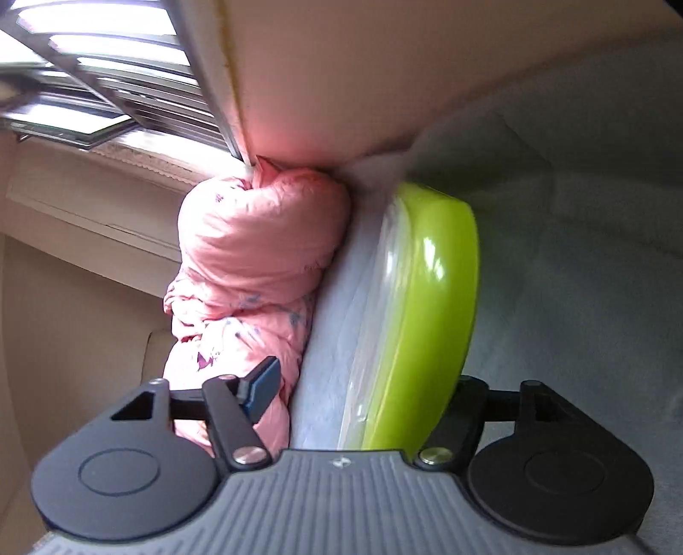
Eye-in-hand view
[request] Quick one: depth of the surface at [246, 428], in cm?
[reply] Depth: 6.6 centimeters.
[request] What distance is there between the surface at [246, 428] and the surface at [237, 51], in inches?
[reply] It's about 16.2 inches.
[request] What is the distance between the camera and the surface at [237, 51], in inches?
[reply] It's about 11.7 inches away.
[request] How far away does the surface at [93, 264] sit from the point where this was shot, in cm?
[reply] Somewhere near 139.0 centimeters.
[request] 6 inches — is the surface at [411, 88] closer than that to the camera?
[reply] no
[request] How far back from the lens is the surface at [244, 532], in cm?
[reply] It's about 3.7 centimeters away.
